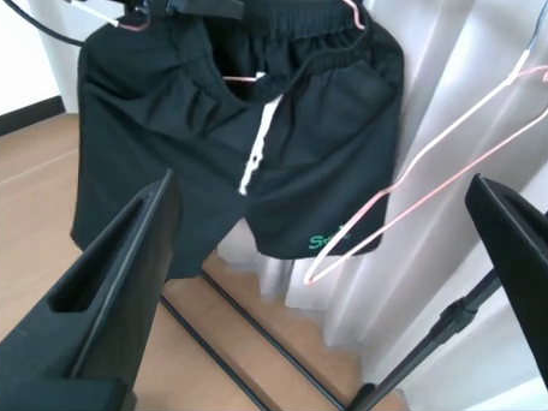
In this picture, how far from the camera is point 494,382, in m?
0.818m
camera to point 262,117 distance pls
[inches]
21.2in
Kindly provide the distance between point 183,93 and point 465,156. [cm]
48.0cm
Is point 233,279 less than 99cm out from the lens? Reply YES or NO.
NO
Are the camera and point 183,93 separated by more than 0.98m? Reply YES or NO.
NO
